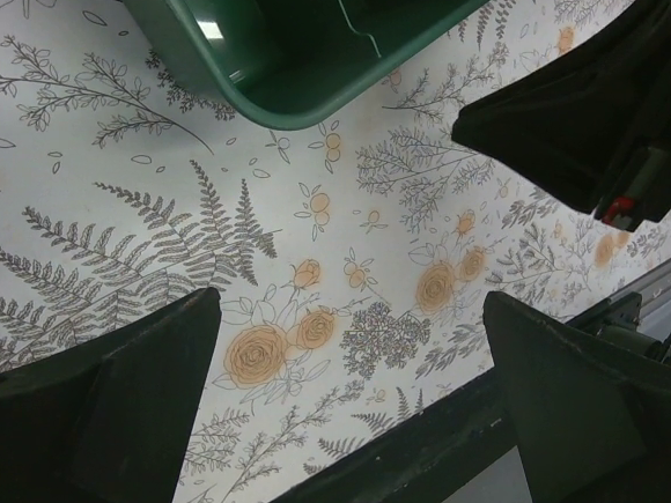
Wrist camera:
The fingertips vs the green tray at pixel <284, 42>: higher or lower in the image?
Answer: Lower.
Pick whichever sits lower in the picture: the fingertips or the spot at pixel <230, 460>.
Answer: The spot at pixel <230, 460>.
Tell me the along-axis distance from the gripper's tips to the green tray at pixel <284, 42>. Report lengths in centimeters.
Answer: 13.9 cm.
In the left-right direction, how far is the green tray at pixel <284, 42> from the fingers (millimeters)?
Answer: Left: 35 mm.
